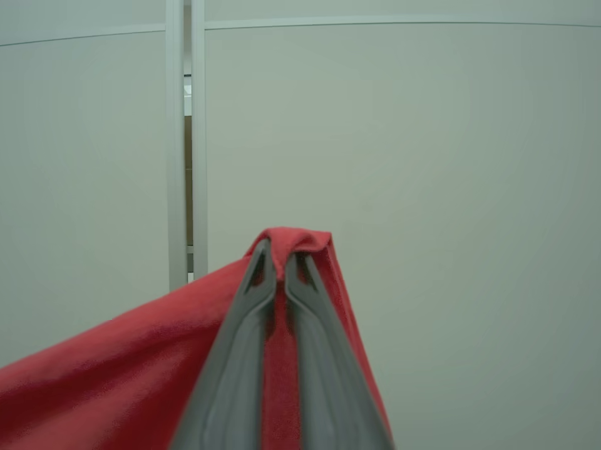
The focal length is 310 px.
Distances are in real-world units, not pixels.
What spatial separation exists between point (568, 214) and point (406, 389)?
1.620ft

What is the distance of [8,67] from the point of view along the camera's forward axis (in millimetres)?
605

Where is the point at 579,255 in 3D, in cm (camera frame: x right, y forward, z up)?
(57.8, 67.4, -6.3)

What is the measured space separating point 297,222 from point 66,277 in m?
0.514

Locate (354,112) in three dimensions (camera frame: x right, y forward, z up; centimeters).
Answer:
(11.2, 65.0, 23.3)

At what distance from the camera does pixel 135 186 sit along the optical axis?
63.0cm

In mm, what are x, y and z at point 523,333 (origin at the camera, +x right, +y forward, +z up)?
(460, 670, -225)

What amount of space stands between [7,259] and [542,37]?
124.6cm

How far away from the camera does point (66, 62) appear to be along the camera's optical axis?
615 mm

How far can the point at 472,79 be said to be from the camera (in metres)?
0.660

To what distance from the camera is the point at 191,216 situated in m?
0.646

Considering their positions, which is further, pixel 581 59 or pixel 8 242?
pixel 581 59

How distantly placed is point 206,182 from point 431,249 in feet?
1.599

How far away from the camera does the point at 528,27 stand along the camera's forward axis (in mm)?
666

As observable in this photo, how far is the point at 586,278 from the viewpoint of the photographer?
676mm

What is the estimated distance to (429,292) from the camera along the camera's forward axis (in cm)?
66.2

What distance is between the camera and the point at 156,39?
2.058 ft

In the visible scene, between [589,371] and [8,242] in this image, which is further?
[589,371]

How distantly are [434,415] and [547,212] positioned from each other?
0.479m

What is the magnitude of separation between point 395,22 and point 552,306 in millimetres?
675
